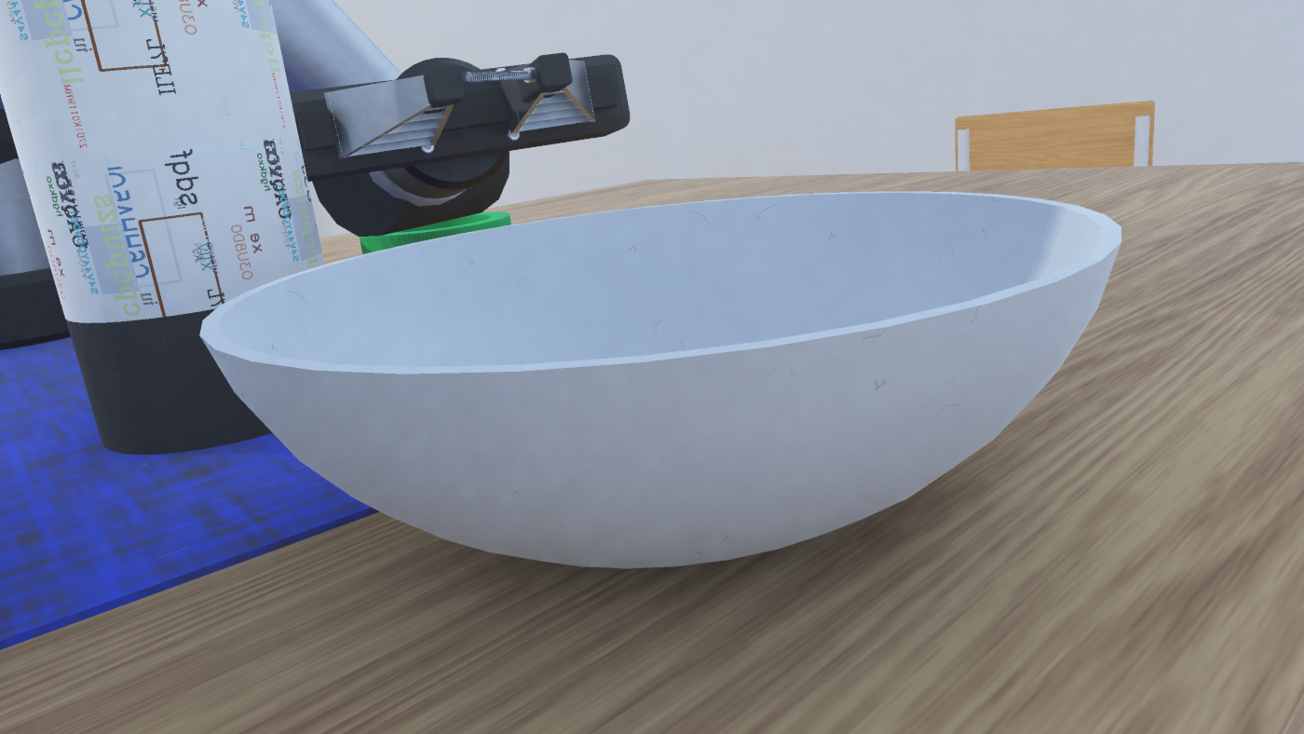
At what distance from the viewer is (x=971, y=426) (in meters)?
0.134

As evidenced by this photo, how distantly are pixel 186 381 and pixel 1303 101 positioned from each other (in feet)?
14.453

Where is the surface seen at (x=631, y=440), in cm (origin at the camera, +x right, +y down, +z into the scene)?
(-0.3, 0.9, 11.5)

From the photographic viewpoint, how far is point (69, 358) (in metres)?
0.418

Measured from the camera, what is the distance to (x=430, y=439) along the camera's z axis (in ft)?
0.394

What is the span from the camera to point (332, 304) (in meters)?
0.221

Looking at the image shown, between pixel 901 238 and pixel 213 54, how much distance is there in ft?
0.635

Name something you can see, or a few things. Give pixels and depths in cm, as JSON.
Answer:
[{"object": "bowl", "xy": [677, 416], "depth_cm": 11.3}]

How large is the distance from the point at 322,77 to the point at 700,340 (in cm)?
28.0

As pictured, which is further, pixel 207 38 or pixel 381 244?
pixel 381 244

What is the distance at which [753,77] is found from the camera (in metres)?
3.158

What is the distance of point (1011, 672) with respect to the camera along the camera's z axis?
0.132 metres

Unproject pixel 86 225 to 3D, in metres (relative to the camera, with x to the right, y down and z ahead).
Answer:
(-0.154, -0.038, 0.249)

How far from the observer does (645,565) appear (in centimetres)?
15.3

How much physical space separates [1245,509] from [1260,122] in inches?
165.69

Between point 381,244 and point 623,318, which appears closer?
point 623,318

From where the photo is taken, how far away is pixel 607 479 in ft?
0.394

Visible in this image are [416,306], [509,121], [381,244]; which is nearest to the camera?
[416,306]
